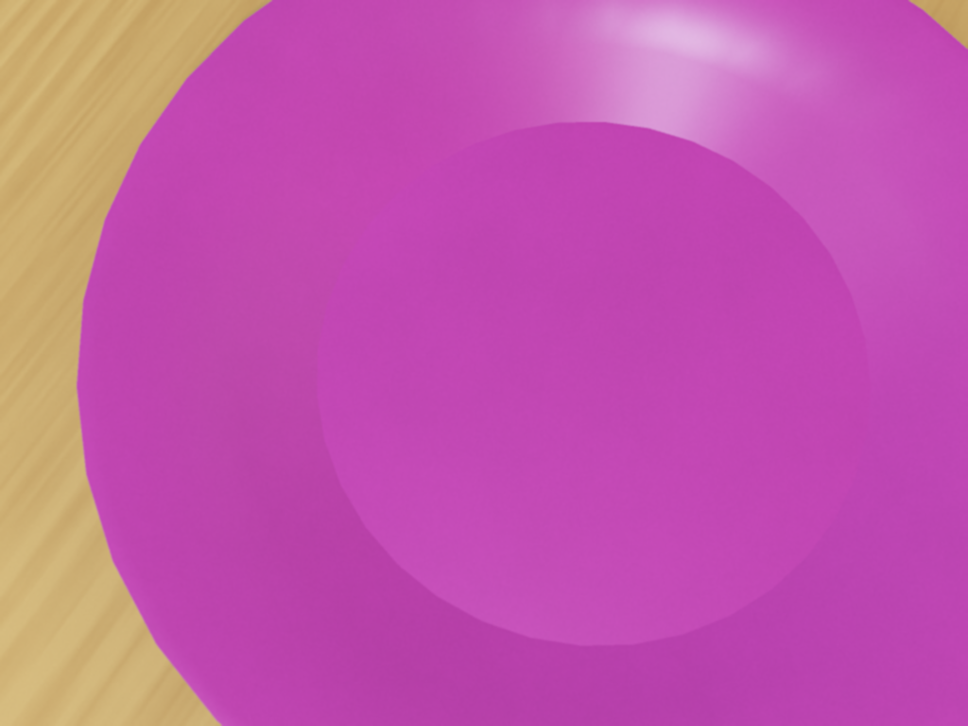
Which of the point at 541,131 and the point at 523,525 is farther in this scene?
the point at 541,131

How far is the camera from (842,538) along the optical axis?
247 millimetres

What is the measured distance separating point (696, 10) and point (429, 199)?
0.208 ft

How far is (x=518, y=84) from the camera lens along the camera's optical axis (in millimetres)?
274

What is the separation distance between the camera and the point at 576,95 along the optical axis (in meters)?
0.275

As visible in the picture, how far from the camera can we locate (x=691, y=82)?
0.273 m

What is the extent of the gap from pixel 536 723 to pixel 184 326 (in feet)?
0.302

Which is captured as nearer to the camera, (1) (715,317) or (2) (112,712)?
(2) (112,712)

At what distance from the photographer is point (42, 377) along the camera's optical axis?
0.261m

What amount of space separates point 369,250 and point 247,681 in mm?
85

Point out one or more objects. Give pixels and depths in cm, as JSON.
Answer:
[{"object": "plate", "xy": [546, 366], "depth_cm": 25.8}]

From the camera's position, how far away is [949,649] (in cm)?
22.9

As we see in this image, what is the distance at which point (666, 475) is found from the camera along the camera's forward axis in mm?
252

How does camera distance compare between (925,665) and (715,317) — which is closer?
(925,665)

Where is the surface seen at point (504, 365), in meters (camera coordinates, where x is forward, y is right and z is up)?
(0.258, 0.004, 0.000)

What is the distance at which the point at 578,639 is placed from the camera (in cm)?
24.2

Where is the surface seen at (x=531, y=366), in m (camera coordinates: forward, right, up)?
(0.258, 0.009, -0.001)

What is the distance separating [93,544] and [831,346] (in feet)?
0.457
